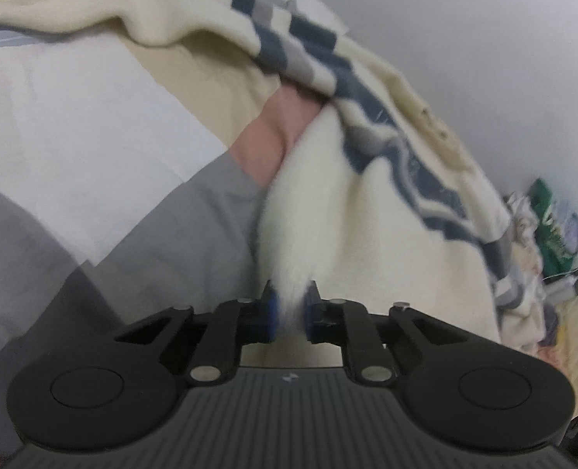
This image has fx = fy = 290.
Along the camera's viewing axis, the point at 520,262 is 78.2 cm out.
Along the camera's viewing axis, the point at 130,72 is 17.3 cm out.
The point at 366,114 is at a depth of 30.4 cm.
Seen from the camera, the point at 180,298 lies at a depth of 14.4 cm.
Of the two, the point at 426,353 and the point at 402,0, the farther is the point at 402,0.
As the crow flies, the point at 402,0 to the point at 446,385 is 111.9 cm.
